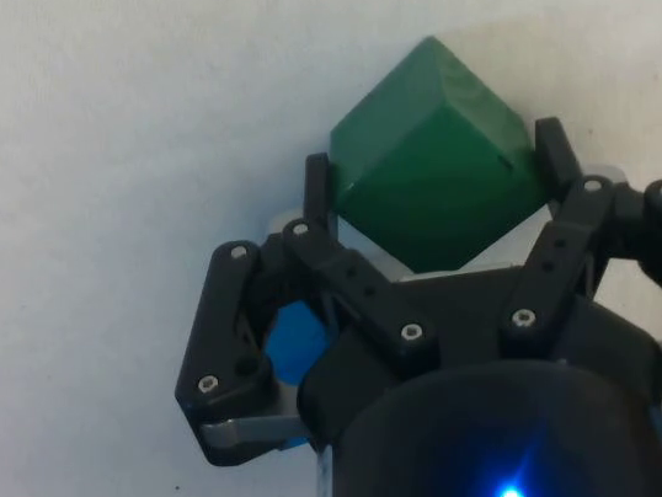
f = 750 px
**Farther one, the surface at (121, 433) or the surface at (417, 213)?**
the surface at (121, 433)

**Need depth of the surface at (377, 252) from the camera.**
roughly 12.5 in

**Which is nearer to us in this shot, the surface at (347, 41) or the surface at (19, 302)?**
the surface at (347, 41)

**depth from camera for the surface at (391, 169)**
roughly 8.8 in

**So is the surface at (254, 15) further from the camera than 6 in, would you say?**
yes

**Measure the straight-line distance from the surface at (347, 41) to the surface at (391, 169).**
roughly 2.2 in

